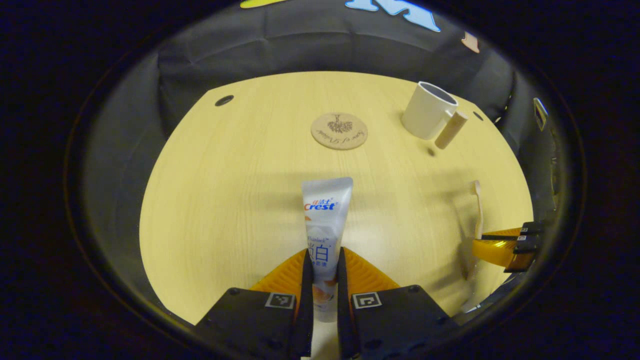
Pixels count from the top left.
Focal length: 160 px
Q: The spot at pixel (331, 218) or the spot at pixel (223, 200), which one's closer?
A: The spot at pixel (331, 218)
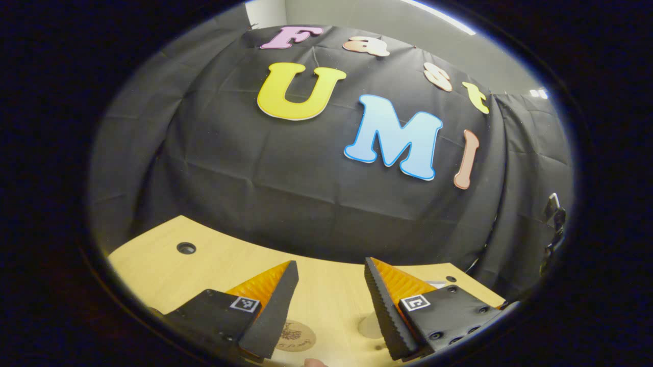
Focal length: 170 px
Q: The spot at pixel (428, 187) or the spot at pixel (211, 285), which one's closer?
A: The spot at pixel (211, 285)
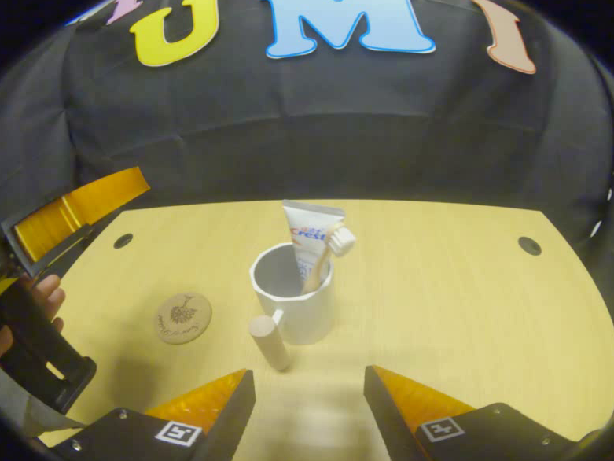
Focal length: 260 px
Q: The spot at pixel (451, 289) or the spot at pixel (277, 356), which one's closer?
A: The spot at pixel (277, 356)
